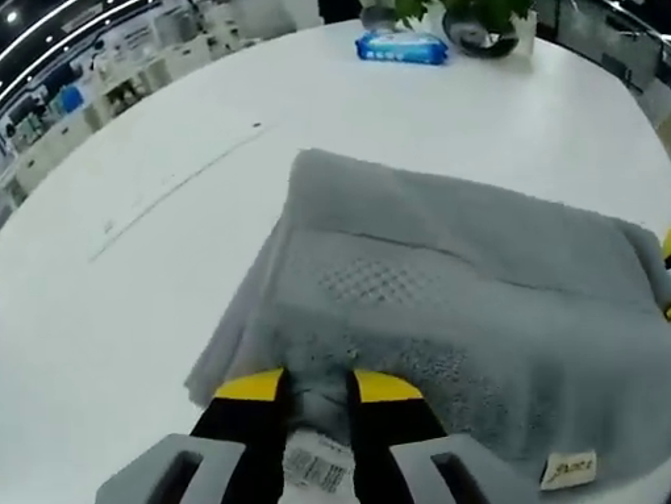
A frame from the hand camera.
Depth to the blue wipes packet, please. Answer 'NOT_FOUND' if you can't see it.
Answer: Its depth is about 37.9 cm.
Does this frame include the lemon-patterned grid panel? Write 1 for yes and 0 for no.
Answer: 0
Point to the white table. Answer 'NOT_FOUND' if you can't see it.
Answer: x=146, y=253
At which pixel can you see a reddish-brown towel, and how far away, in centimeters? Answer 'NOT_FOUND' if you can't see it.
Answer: NOT_FOUND
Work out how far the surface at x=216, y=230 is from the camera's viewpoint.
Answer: About 19.1 cm.
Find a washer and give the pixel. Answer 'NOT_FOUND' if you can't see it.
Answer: NOT_FOUND
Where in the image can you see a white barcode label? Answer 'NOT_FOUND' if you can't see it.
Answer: x=317, y=466
